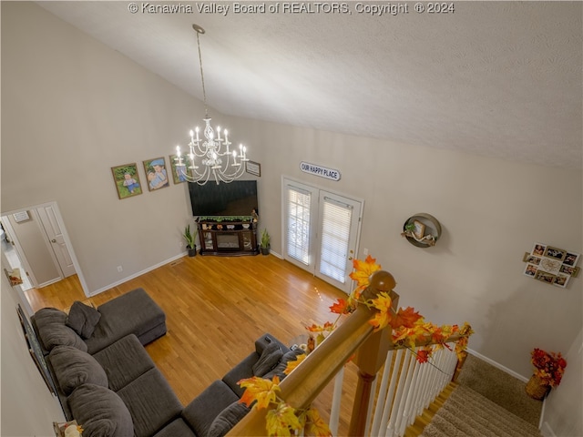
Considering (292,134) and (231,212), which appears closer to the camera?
(292,134)

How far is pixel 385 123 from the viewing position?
348 centimetres

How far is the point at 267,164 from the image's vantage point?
19.1ft

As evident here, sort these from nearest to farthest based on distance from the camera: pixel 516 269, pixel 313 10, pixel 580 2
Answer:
pixel 580 2, pixel 313 10, pixel 516 269

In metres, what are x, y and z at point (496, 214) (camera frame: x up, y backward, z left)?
(0.05, -3.48, -2.35)

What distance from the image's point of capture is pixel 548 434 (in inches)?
117

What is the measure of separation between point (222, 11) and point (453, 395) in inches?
151

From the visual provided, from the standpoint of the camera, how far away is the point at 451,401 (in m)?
2.61

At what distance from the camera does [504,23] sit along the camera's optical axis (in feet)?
4.87

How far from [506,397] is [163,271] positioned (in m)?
5.81

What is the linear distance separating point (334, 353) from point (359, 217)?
4.07 meters

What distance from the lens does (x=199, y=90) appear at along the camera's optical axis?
16.6ft

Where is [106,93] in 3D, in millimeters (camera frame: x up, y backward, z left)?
(1908, -4605, 2824)

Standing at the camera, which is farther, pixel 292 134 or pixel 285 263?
pixel 285 263

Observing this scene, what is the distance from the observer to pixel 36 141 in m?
4.21

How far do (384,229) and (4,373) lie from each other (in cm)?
422

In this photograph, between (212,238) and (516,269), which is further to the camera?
(212,238)

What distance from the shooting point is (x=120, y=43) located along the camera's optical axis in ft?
13.6

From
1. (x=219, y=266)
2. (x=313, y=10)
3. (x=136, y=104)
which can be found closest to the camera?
(x=313, y=10)

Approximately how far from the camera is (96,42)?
4.34 metres

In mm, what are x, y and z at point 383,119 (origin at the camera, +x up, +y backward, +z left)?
(1112, -3400, -1030)

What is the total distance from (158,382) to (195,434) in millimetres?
777

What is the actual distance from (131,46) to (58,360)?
3990 millimetres
